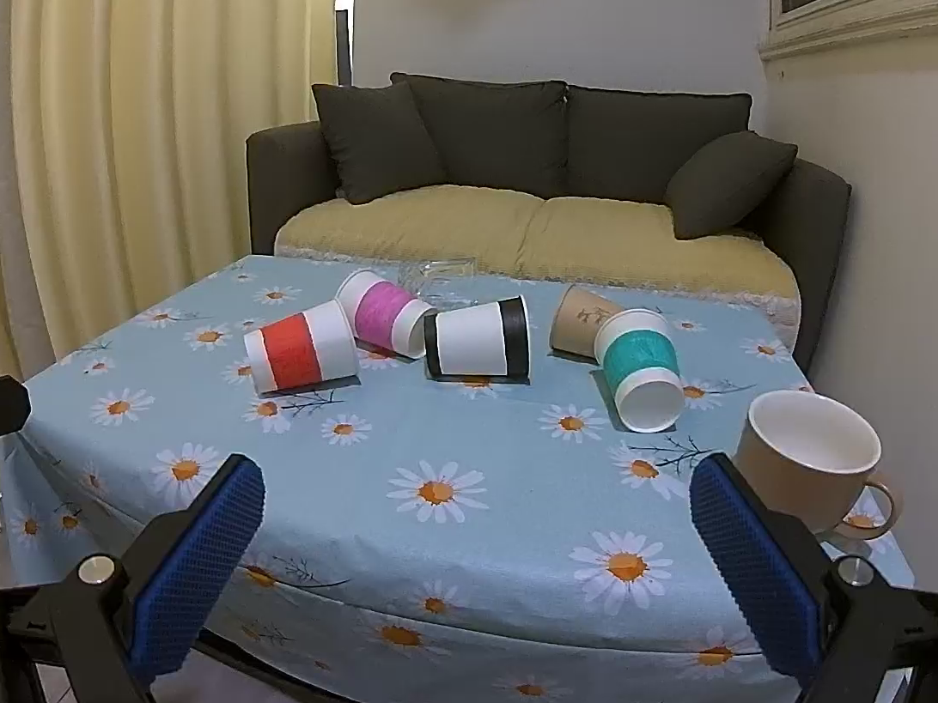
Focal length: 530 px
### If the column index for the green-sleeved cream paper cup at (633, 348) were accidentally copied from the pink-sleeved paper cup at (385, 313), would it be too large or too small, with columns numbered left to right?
Too small

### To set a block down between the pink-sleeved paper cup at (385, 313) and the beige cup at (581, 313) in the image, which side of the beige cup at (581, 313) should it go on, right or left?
Left

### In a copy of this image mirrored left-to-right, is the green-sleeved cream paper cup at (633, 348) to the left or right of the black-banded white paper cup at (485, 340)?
Left

